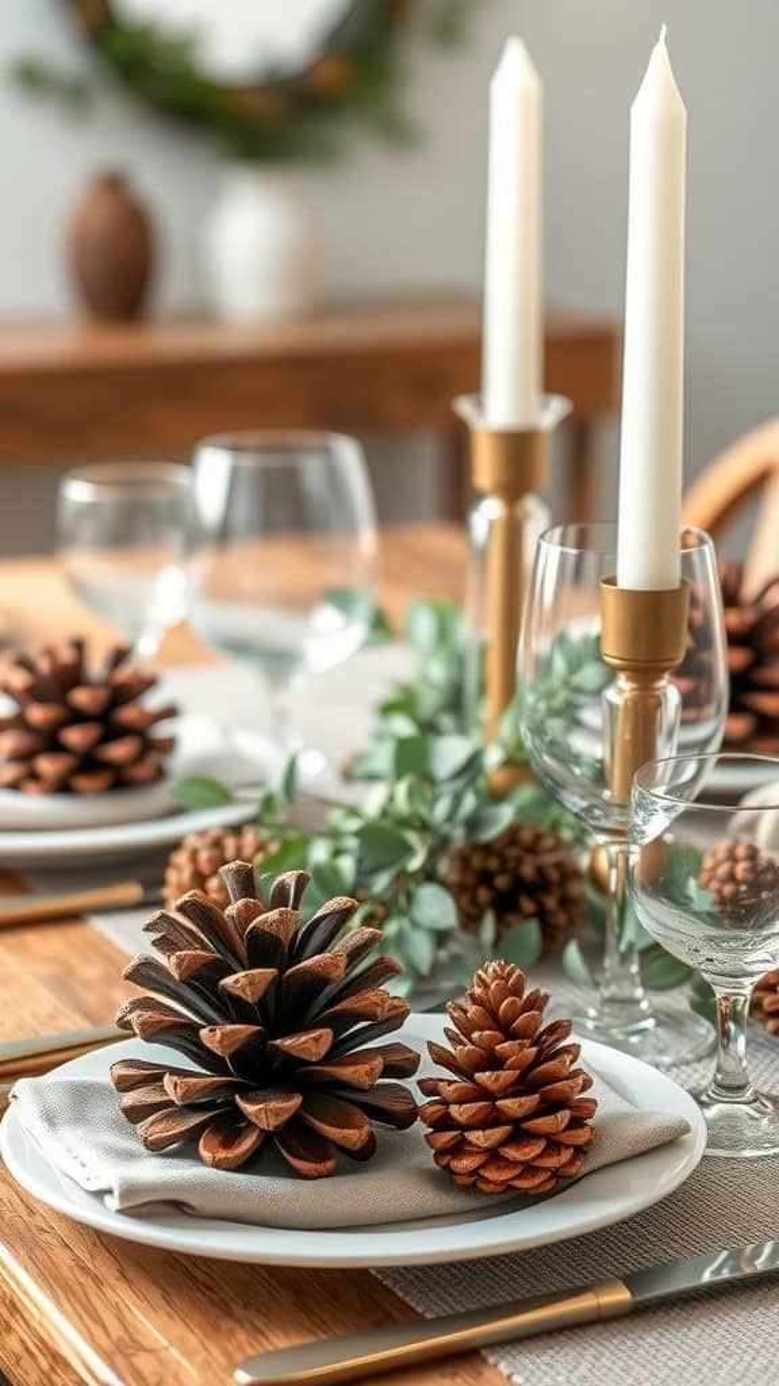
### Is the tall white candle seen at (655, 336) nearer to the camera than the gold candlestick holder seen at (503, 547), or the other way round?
tall white candle

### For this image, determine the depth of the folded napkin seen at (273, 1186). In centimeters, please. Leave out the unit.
99.4

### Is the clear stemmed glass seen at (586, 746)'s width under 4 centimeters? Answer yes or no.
No.

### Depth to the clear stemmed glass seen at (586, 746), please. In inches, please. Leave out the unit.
46.9

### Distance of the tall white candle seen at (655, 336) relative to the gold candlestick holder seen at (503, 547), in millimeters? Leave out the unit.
289

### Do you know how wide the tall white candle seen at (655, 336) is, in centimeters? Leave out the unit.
2.1

